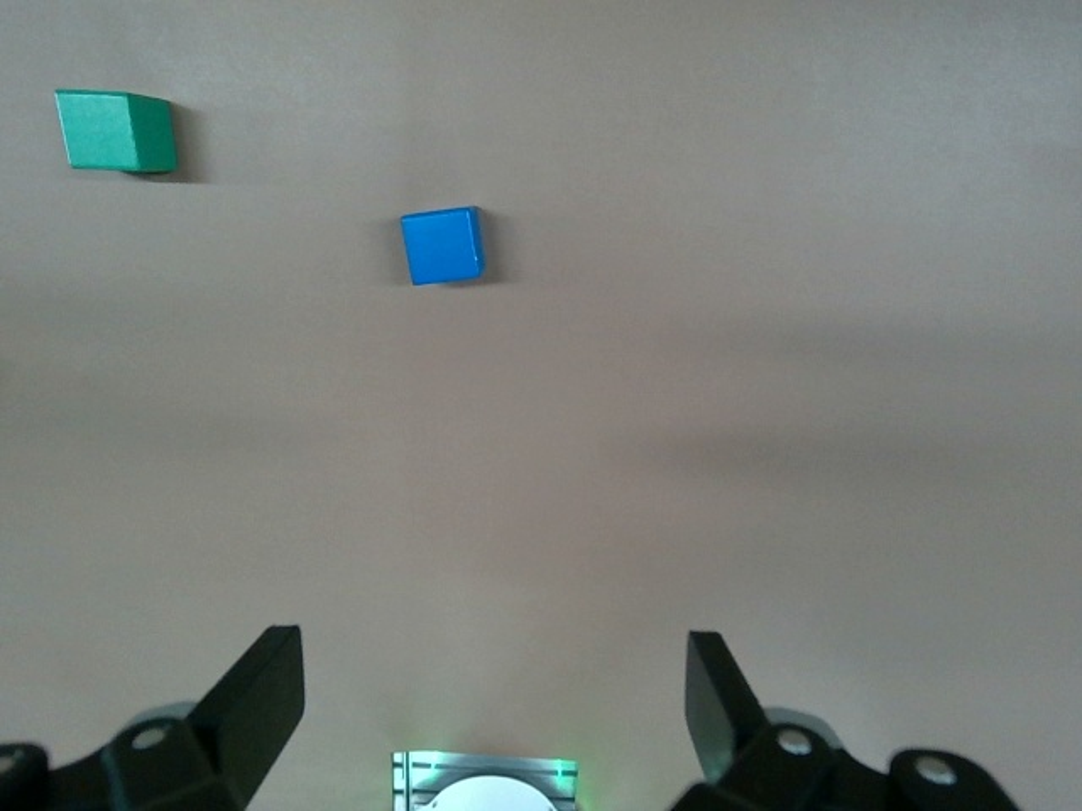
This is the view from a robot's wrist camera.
Operator: What width must the gripper clear to close on the small solid blue cube located at 445,245?
Robot: 0.06 m
Operator: If you stretched a string from the small solid blue cube located at 445,245 straight to the green cube located at 115,132, how long would it be?
Robot: 0.23 m
